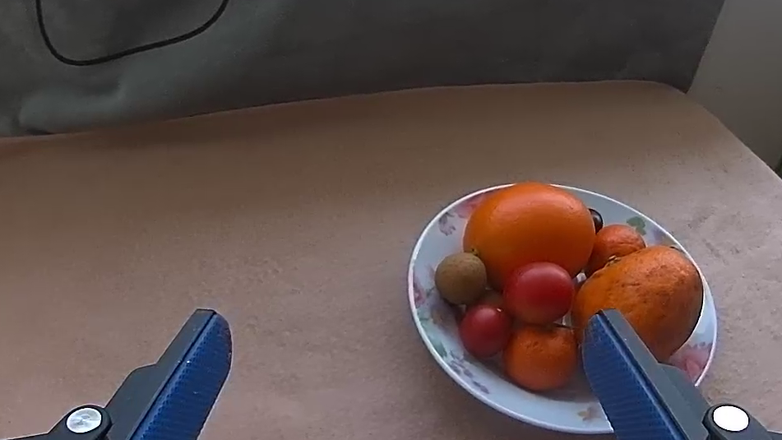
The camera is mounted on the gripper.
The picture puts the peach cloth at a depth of 31.6 centimetres.
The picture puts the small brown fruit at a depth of 24.9 centimetres.
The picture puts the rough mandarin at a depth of 20.7 centimetres.
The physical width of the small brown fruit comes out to 2.6 centimetres.
